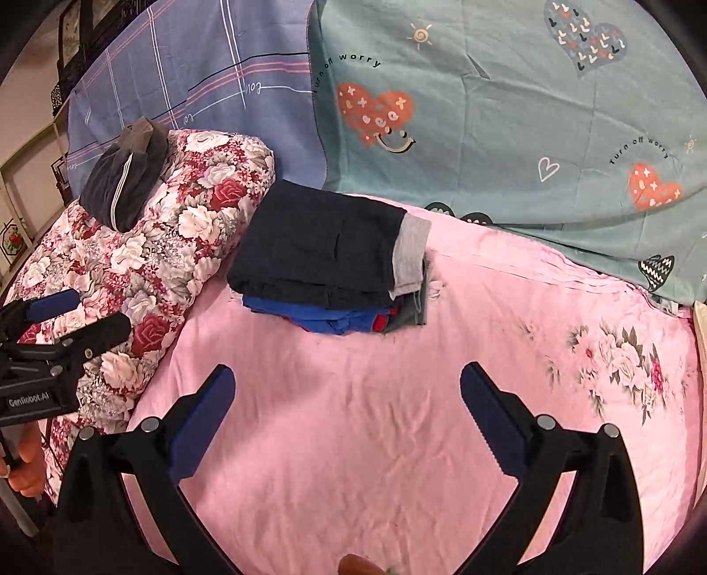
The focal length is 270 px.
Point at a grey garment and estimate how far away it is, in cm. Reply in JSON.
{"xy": [408, 250], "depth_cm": 29.4}
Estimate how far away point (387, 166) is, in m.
0.500
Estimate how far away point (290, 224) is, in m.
0.342
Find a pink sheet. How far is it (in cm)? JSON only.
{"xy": [349, 444], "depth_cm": 27.7}
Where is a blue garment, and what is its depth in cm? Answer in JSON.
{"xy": [337, 322], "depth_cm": 33.7}
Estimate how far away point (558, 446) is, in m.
0.051
